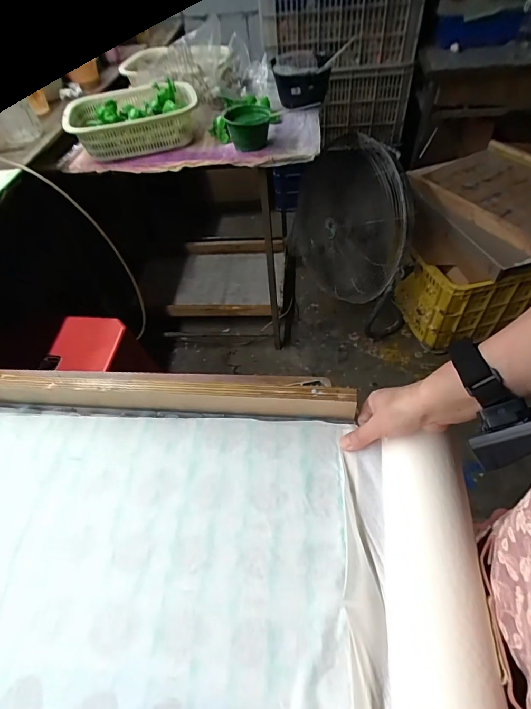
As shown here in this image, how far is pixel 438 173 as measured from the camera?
1.462m

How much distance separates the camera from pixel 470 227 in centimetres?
124.0

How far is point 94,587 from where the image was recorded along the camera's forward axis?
0.361 meters

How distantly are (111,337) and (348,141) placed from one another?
3.982 ft

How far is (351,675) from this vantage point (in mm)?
302

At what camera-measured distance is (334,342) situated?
1.476 meters

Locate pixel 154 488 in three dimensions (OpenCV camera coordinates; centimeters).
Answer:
(-11.8, 14.3, 41.6)

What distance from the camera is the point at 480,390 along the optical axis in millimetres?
326

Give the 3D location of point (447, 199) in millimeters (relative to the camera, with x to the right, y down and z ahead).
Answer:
(618, -523, 1323)

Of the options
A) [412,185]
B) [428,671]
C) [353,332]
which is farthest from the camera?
[353,332]

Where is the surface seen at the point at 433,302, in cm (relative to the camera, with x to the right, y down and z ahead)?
(55.8, -17.1, 130.1)

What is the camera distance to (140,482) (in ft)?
1.386

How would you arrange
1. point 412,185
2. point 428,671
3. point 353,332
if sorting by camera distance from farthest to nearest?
point 353,332, point 412,185, point 428,671

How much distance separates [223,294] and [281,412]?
44.15 inches

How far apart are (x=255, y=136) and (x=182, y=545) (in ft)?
2.899

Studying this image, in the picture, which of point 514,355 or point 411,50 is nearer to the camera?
point 514,355

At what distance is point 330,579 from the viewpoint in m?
0.348

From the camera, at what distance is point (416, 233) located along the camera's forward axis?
121.7 centimetres

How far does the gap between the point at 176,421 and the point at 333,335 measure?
3.648ft

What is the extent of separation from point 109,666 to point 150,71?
1244 millimetres

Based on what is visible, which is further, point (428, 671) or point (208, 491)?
point (208, 491)

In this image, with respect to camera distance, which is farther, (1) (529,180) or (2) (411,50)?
(2) (411,50)

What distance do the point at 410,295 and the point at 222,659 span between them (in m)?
1.304
